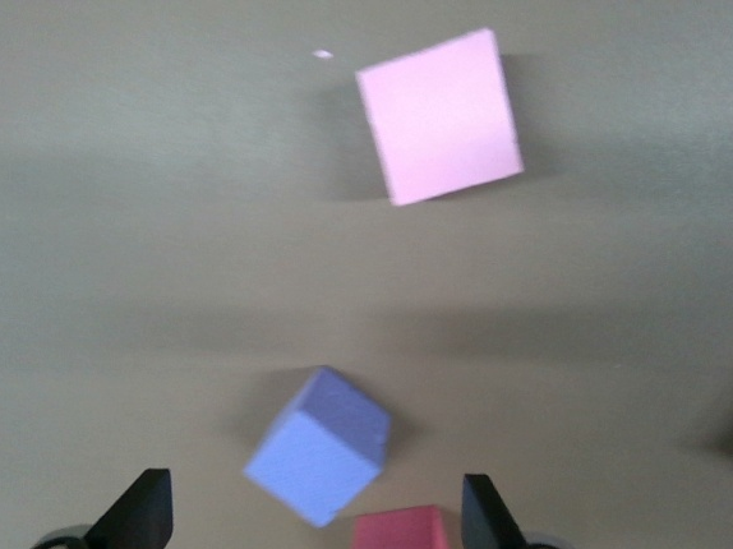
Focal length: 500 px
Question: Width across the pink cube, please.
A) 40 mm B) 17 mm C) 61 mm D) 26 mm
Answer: C

